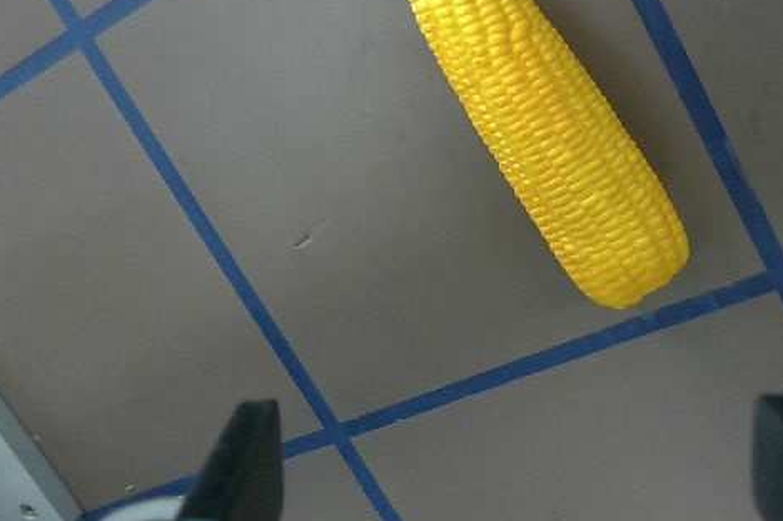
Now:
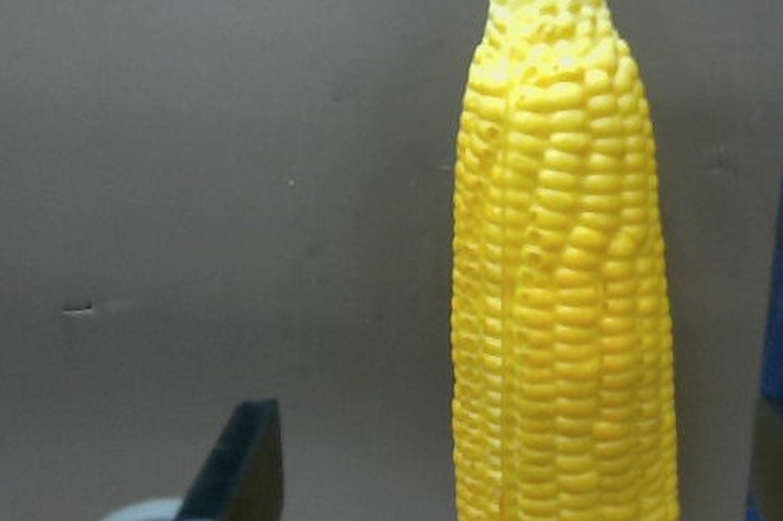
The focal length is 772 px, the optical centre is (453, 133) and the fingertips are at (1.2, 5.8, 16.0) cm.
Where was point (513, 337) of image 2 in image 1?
[492, 107]
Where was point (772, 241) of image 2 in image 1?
out of view
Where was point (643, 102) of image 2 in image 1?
out of view
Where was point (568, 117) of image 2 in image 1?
out of view
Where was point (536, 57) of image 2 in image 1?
out of view
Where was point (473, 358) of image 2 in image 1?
[486, 132]
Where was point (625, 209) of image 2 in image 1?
[510, 16]
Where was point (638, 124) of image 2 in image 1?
out of view
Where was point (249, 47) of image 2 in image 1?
[303, 50]
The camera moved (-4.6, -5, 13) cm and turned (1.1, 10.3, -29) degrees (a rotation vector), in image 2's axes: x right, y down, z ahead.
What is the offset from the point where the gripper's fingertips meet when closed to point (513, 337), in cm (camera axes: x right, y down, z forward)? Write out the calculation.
Same point in image 1: (492, 107)
Lens distortion: small
Without the rotation = (492, 107) rotated by (-1.1, -10.3, 29) degrees = (363, 109)
Parallax in y = 109 - 337 = -228 px
Pixels from centre = 109 - 133 = -24 px
Depth = (focal length × move down - pixels from centre × move ahead) / parallax = (772 × (-5) - (-24) × 13) / (-228) = (-3860 - (-312)) / (-228) = -3548 / (-228) = 15.6 cm
Right of the camera = (x - centre x) × depth / focal length = (513 - 453) × 15.6 / 772 = 1.2 cm
Down from the camera = (y - centre y) × depth / focal length = (337 - 133) × 15.6 / 772 = 4.1 cm
From the fingertips = (right, down, depth) - fingertips = (1.2, 4.1, 15.6) - (1.2, 5.8, 16.0) = (0.0, -1.7, -0.4) cm
If I closed now, would that point be between the fingertips? maybe
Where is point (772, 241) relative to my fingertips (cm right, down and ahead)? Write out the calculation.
Same point in image 1: out of view, so can't triangulate
Depth by eye ≈ 18.7 cm
Right of the camera = (x - centre x) × depth / focal length = (772 - 453) × 18.7 / 772 = 7.7 cm
Down from the camera = (y - centre y) × depth / focal length = (241 - 133) × 18.7 / 772 = 2.6 cm
From the fingertips = (right, down, depth) - fingertips = (7.7, 2.6, 18.7) - (1.2, 5.8, 16.0) = (6.5, -3.2, 2.7) cm
If I closed now, would that point be between the fingertips? no
